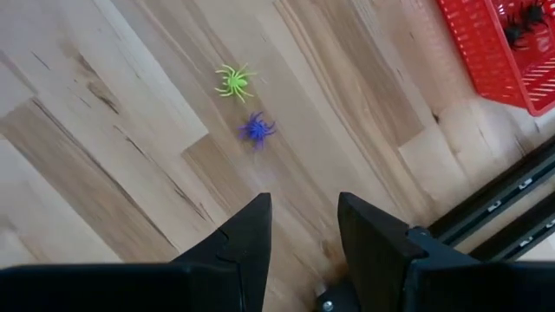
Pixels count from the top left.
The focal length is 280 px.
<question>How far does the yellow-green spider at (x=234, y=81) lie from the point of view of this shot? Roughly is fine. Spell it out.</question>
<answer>twenty-four centimetres</answer>
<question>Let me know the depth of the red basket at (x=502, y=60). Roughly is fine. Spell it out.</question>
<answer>twenty-one centimetres</answer>
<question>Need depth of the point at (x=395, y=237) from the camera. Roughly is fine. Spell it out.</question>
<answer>seven centimetres</answer>
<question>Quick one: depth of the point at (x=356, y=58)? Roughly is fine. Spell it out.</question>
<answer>twenty-five centimetres</answer>
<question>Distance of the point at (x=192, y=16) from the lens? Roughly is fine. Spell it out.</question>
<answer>twenty-three centimetres</answer>
